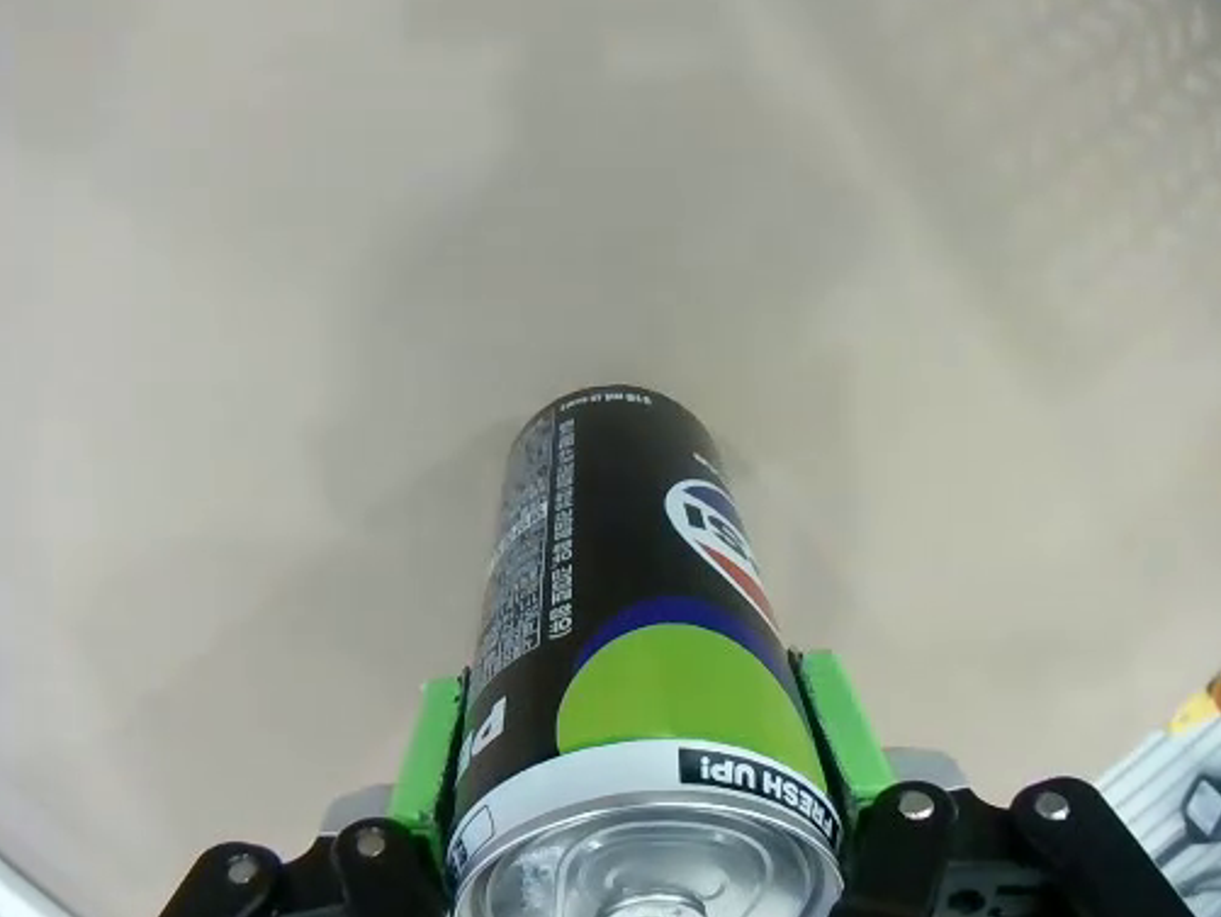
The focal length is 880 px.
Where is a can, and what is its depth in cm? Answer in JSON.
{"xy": [643, 840], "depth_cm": 10.0}
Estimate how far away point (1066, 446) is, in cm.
26.0
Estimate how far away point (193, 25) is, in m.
0.190
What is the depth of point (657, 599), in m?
0.133
